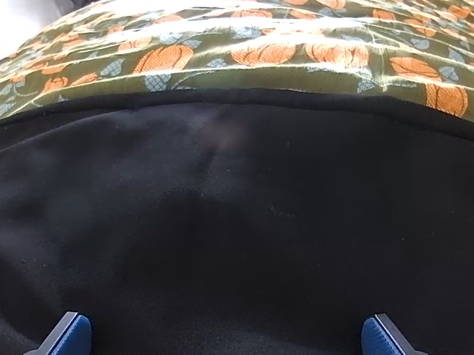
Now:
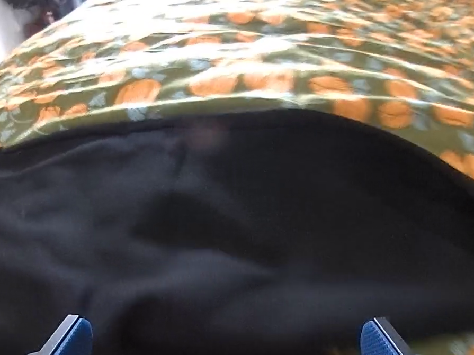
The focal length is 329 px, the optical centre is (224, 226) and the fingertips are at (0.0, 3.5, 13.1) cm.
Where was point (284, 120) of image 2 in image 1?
[357, 104]
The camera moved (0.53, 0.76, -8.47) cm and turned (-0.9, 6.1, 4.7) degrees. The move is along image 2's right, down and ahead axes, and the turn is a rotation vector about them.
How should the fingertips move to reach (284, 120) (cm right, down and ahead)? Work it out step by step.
Match in image 1: (357, 104)
Lens distortion: too large to triangulate
Estimated depth ≈ 22.6 cm
Right of the camera ≈ 4.3 cm
Down from the camera ≈ -7.7 cm
Offset = (right, down, depth) - fingertips = (4.3, -7.7, 22.6) - (0.0, 3.5, 13.1) = (4.3, -11.2, 9.5) cm
Would closing now pinch that exact spot? no
